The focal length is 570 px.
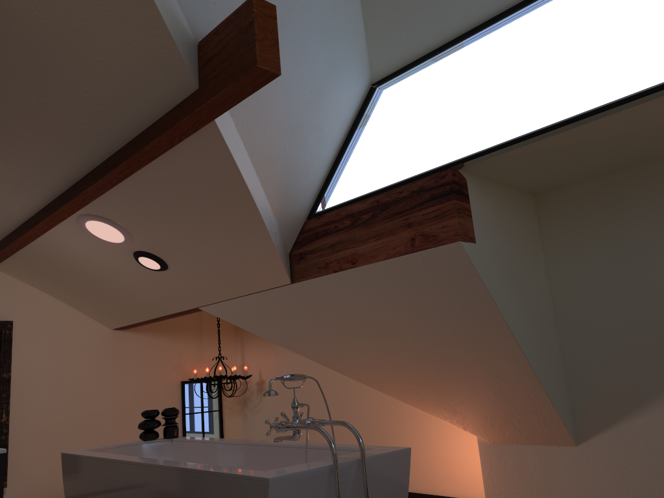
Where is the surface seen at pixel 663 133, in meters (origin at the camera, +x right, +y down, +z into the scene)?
(1.43, -0.59, 2.47)

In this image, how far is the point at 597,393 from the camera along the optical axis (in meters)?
2.89

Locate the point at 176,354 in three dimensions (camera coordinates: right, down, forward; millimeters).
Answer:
(-1540, 813, 5673)

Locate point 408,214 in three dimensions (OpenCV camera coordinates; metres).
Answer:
(0.38, -0.29, 2.85)

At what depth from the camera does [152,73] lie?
2228mm

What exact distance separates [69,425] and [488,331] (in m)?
3.78

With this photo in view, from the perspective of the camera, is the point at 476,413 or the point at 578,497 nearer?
the point at 578,497

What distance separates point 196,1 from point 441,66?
1.26 m

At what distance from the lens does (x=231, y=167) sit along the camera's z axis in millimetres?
2641

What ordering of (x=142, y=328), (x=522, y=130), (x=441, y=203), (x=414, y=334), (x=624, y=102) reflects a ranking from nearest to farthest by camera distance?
(x=624, y=102) < (x=522, y=130) < (x=441, y=203) < (x=414, y=334) < (x=142, y=328)

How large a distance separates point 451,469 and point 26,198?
3.34 metres

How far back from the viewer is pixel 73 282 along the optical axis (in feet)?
14.9

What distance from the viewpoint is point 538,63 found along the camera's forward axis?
2476 millimetres

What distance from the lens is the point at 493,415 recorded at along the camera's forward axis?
3.16 metres

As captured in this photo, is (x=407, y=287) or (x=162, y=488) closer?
(x=162, y=488)

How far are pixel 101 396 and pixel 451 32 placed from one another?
4.18 metres

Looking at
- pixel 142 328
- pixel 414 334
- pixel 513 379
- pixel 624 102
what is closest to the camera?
pixel 624 102

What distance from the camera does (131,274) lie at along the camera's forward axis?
13.3ft

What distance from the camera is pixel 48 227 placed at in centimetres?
362

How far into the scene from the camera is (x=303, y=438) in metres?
5.30

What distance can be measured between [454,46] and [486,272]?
1.10 metres

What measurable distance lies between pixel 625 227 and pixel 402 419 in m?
2.31
